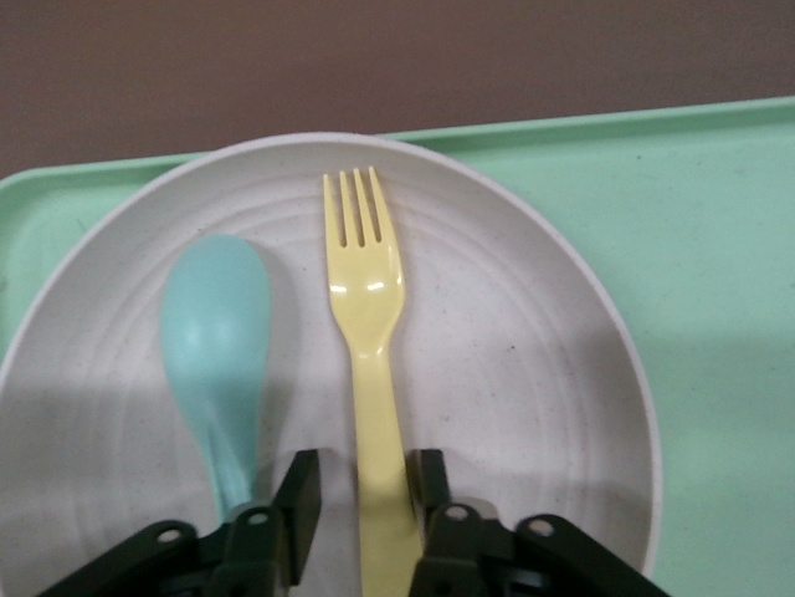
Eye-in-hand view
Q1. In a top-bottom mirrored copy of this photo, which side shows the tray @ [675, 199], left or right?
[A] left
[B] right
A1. B

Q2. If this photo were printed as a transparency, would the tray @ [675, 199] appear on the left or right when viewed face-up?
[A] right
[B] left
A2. A

